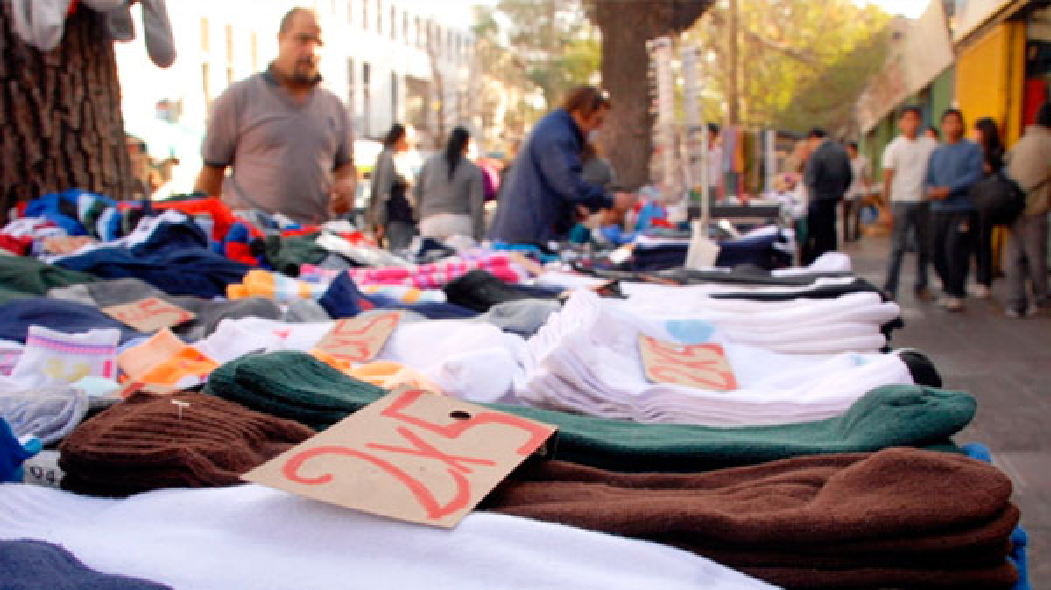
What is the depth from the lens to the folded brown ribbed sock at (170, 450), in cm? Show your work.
Edge pixels: (59, 459), (313, 432)
Real size across the line of sight ≈ 28.3 cm
Size in pixels = √((313 - 59)² + (459 - 432)²) = 255 px
Focal length ≈ 890 px
Depth = focal length · real size / size in pixels = 890 · 28.3 / 255 = 98.8 cm
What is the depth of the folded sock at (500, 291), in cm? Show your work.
Edge pixels: (443, 288), (558, 294)
Real size across the line of sight ≈ 29.7 cm
Size in pixels = √((558 - 443)² + (294 - 288)²) = 115 px
Depth = focal length · real size / size in pixels = 890 · 29.7 / 115 = 229.9 cm
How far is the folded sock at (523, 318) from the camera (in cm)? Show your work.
Edge pixels: (476, 317), (550, 317)
Real size across the line of sight ≈ 15.7 cm
Size in pixels = 550 - 476 = 74 px
Depth = focal length · real size / size in pixels = 890 · 15.7 / 74 = 188.8 cm
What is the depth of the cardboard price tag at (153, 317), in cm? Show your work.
Edge pixels: (101, 309), (195, 317)
Real size across the line of sight ≈ 21.9 cm
Size in pixels = √((195 - 101)² + (317 - 309)²) = 94 px
Depth = focal length · real size / size in pixels = 890 · 21.9 / 94 = 207.4 cm
